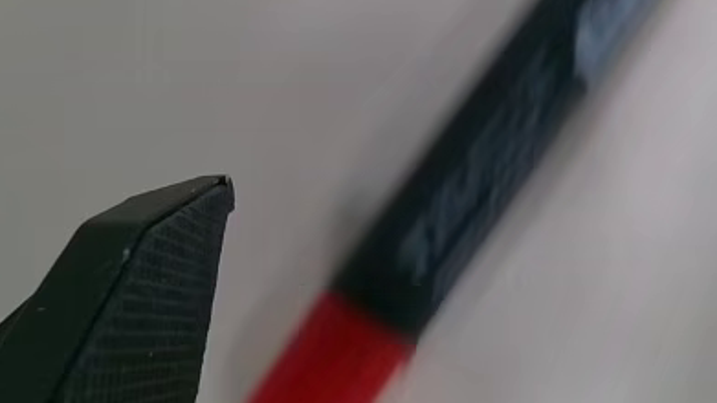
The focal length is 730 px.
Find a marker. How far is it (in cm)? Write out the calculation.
Location: (362, 332)
Edges: (417, 165), (496, 221)
Span in pixels = sqrt((496 - 417)^2 + (221 - 165)^2) = 97 px
Physical span: about 1.7 cm
Depth = focal length * physical span / span in pixels = 730 * 1.7 / 97 = 12.8 cm
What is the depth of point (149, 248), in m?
0.073
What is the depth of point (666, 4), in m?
0.137
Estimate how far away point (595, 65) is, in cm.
12.9
